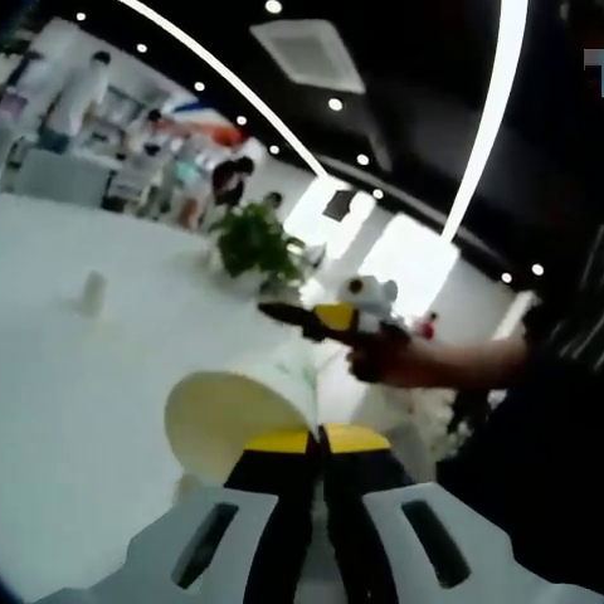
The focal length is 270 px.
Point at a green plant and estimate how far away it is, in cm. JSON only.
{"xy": [253, 239], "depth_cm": 81.4}
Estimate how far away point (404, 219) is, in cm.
524.5
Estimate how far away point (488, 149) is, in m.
1.622
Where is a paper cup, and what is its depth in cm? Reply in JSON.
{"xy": [220, 409], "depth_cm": 10.2}
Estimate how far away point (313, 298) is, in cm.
153.4
